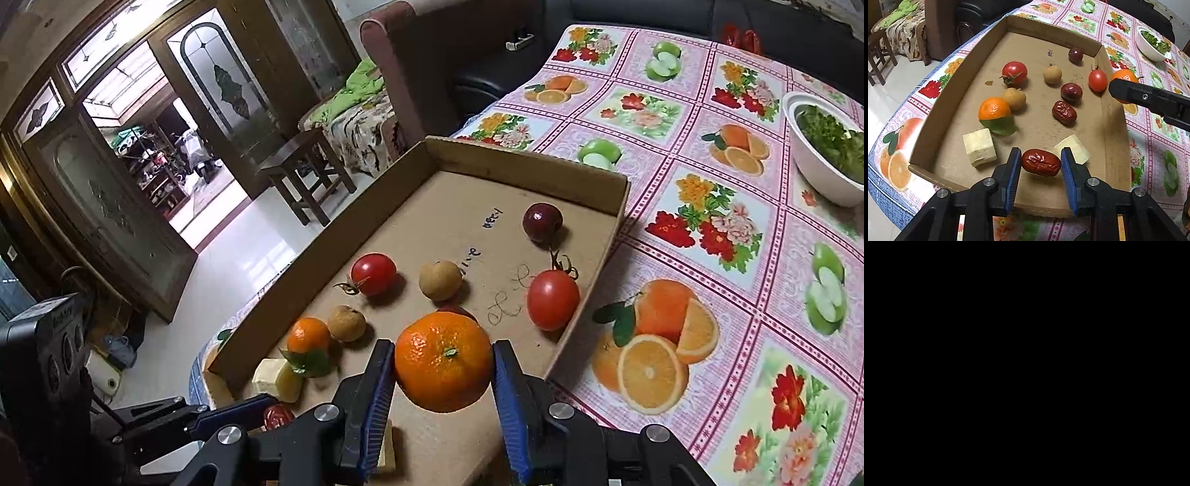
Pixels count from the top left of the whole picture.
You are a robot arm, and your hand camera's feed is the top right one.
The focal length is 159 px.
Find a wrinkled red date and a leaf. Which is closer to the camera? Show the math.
Wrinkled red date: at (1041, 162), depth ≈ 11.4 cm
Leaf: at (1000, 125), depth ≈ 14.7 cm
Compare the depths: 11.4 < 14.7
Closer to the camera: wrinkled red date
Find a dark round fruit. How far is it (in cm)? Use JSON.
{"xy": [1075, 54], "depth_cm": 26.0}
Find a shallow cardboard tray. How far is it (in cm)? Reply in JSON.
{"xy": [1113, 107], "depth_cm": 20.4}
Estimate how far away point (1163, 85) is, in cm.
32.6
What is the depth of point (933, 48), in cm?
110.4
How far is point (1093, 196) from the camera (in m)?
0.069
